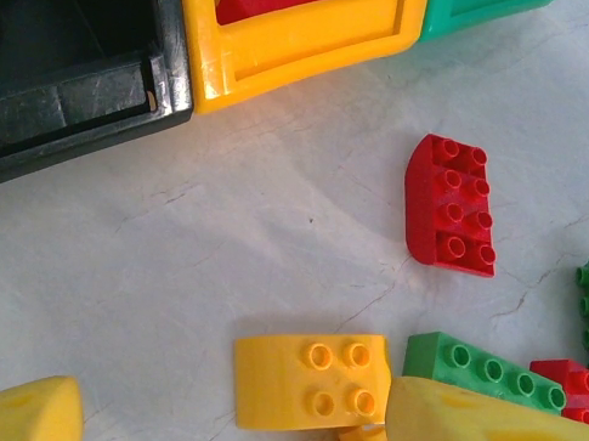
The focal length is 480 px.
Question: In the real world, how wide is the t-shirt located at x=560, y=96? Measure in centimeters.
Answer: The camera can't see the t-shirt from here.

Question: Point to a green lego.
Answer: x=481, y=374

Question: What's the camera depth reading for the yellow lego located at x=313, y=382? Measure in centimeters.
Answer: I'd estimate 16.4 centimetres.

